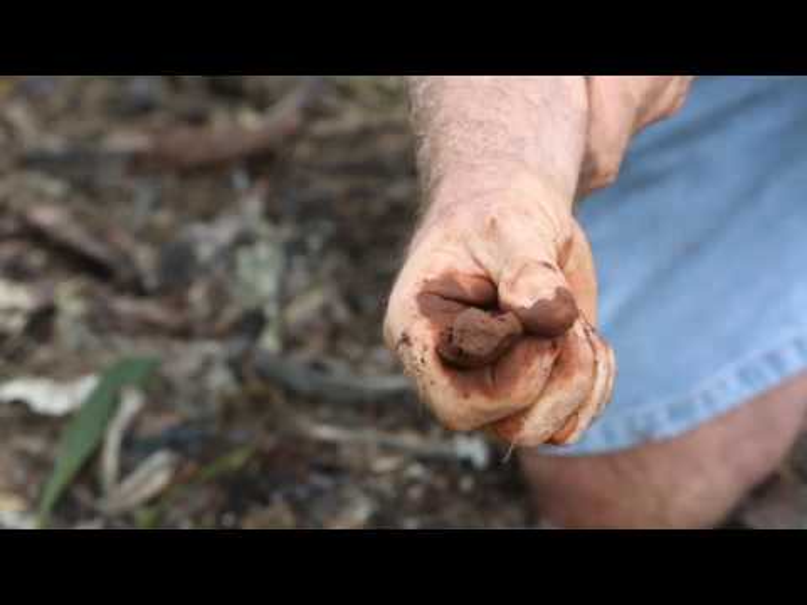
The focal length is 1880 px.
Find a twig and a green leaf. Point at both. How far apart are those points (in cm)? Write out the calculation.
Twig: pixel (327, 380), depth: about 132.5 cm
Green leaf: pixel (91, 427), depth: about 122.8 cm
Gap across the image: about 15.2 cm
Depth gap = 132.5 - 122.8 = 9.7 cm
Distance = sqrt(gap across the image^2 + depth gap^2) = sqrt(15.2^2 + 9.7^2) = 18.0 cm
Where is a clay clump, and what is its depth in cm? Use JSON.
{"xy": [478, 338], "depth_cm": 79.1}
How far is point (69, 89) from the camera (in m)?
1.73
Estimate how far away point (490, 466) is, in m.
1.29
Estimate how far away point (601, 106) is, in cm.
96.9
